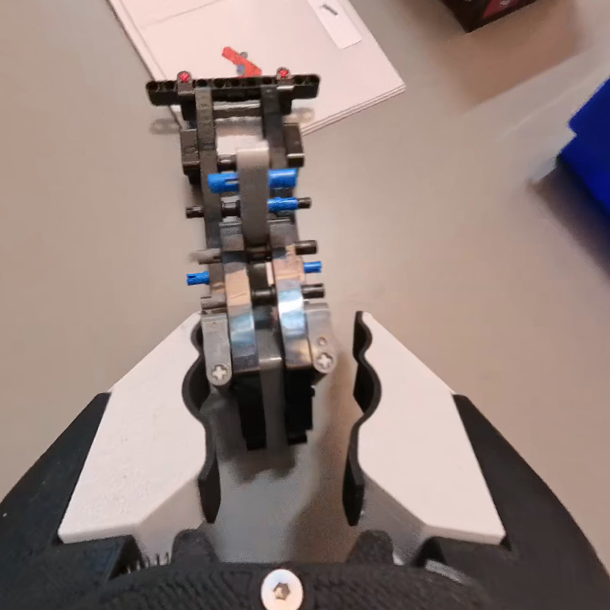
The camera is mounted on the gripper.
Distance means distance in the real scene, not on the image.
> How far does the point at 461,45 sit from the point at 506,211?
4.4 inches.
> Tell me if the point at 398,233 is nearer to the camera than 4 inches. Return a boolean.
False
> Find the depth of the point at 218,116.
7.6 inches.
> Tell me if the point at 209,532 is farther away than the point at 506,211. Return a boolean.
False
